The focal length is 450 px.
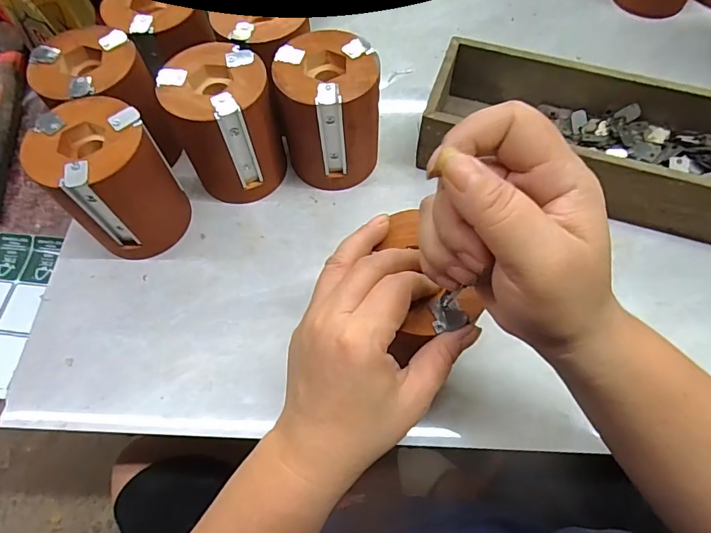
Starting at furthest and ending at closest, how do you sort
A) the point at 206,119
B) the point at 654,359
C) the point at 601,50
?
the point at 601,50 → the point at 206,119 → the point at 654,359

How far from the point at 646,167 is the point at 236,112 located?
0.978 ft

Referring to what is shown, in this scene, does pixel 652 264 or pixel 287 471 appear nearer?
pixel 287 471

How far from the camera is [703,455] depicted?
193 millimetres

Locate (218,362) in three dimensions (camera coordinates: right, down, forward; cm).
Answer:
(-10.2, 7.1, 33.5)

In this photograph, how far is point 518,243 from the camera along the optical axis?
0.16m

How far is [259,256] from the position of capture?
0.37 metres

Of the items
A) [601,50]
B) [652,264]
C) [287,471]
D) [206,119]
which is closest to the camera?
[287,471]

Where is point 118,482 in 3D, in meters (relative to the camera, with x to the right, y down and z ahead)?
(-0.262, 0.239, 0.499)

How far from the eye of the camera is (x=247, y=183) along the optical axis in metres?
0.38

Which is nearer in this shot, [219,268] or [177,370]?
[177,370]

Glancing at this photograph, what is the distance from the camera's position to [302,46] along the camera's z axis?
0.34 m

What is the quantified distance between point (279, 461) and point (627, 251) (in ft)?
1.05

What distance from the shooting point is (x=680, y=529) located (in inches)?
8.78

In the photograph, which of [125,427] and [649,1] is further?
[649,1]

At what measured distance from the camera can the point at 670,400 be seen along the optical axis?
7.42 inches

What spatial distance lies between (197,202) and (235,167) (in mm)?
64

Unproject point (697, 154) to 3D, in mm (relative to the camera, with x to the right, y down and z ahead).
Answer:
(286, -93, 377)

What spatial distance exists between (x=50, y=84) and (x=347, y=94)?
0.722 ft

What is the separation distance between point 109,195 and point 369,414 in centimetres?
22.9

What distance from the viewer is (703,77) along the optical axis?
17.75 inches

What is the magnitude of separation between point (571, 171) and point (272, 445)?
0.601 ft

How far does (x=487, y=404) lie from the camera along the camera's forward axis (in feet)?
1.06
